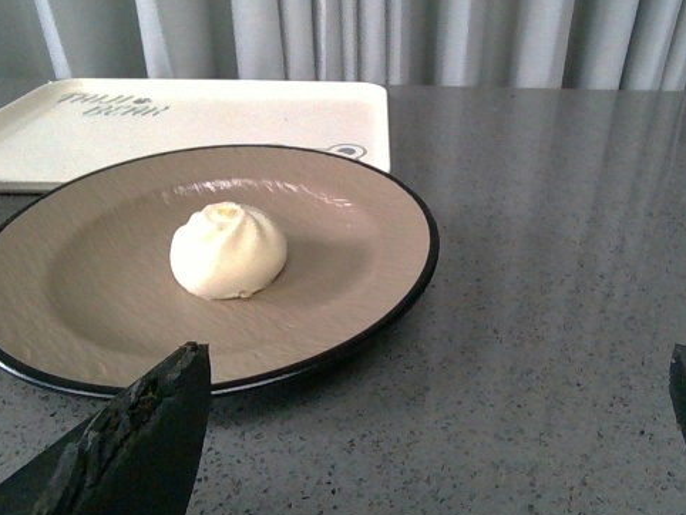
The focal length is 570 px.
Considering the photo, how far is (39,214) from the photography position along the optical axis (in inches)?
12.28

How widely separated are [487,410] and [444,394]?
0.067ft

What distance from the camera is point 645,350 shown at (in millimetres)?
283

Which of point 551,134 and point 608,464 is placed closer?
point 608,464

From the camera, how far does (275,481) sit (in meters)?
0.227

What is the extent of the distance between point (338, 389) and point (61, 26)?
0.620 meters

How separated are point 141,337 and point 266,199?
0.423 feet

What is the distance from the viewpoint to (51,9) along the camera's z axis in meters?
0.661

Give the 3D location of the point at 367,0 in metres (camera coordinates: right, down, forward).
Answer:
(0.029, -0.295, 0.637)

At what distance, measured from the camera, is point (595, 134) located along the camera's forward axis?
1.804ft

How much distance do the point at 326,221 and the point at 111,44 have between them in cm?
53.0

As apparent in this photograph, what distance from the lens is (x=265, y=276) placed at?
286 mm

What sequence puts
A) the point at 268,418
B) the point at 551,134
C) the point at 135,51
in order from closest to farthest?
the point at 268,418
the point at 551,134
the point at 135,51

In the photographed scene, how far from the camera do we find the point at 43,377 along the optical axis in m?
0.210

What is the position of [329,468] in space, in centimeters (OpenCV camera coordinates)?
(-0.5, 8.5, 23.1)

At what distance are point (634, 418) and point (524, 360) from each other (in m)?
0.055

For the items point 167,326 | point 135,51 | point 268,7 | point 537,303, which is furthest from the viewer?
point 135,51

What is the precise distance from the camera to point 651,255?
0.359m

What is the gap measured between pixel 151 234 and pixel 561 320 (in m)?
0.237

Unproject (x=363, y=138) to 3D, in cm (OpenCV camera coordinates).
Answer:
(2.0, -11.2, 52.9)

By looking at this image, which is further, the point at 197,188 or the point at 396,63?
the point at 396,63

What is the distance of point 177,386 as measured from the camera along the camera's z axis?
89 mm

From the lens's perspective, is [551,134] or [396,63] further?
[396,63]
